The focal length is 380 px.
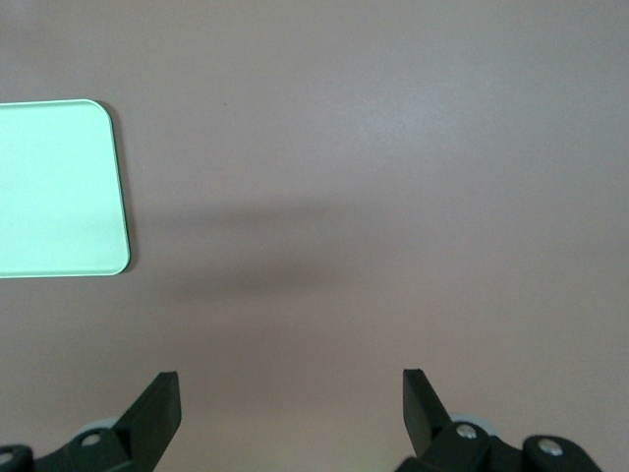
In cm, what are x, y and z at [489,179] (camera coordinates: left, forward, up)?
(-24.6, 54.0, 8.3)

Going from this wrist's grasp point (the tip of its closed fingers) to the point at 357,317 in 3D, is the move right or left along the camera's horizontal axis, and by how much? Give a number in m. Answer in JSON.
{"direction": "right", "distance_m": 0.074}

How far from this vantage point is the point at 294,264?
1.925 feet

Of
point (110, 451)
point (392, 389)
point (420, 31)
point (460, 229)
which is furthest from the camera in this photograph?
point (392, 389)

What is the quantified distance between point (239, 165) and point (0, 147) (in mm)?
369

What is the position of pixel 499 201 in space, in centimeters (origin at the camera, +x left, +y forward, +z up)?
(-26.3, 54.5, 5.2)

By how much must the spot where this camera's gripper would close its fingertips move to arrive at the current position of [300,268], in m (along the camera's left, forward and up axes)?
(0.015, 0.424, 0.011)

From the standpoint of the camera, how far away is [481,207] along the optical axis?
549mm

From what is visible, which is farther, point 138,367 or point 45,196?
point 138,367

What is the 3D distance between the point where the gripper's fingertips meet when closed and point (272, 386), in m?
0.513

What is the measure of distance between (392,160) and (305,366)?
1.162 ft

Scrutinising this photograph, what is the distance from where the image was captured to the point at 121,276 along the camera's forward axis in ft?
2.005

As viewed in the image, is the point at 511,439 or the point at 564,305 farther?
the point at 511,439

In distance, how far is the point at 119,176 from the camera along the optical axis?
1.885 ft

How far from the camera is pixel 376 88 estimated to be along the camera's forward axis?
1.718ft

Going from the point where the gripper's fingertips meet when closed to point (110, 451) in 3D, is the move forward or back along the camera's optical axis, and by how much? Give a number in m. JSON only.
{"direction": "back", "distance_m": 0.066}

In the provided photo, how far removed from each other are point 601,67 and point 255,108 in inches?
18.47

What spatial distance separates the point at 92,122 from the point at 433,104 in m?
0.495

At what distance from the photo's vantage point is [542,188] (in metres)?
0.537

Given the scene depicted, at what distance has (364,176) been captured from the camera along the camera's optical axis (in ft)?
1.807

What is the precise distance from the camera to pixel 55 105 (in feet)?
1.825

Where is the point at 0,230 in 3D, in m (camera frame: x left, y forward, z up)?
(0.508, 0.604, 0.011)

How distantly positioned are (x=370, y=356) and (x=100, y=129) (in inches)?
21.25

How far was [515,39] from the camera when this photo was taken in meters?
0.499

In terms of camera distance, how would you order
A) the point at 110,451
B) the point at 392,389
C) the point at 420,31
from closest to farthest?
the point at 110,451 < the point at 420,31 < the point at 392,389

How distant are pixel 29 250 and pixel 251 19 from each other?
1.643ft

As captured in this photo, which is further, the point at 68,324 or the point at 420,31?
the point at 68,324
